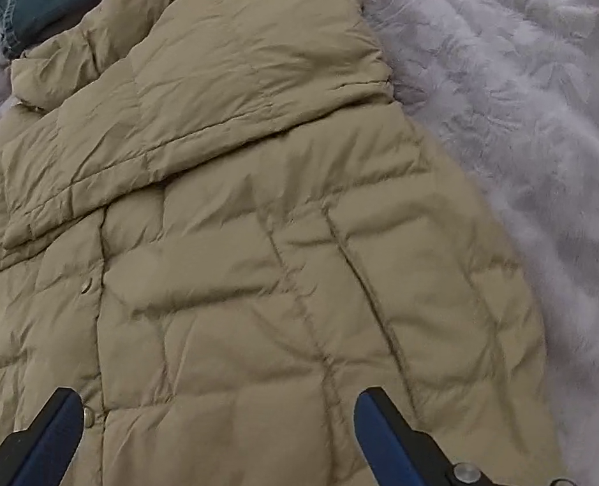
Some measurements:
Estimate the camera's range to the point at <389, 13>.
Looks like 29.7 cm.
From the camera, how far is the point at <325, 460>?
18.4 cm from the camera.
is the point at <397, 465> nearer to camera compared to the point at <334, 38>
Yep.
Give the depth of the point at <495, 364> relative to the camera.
Maybe 18.5 cm.
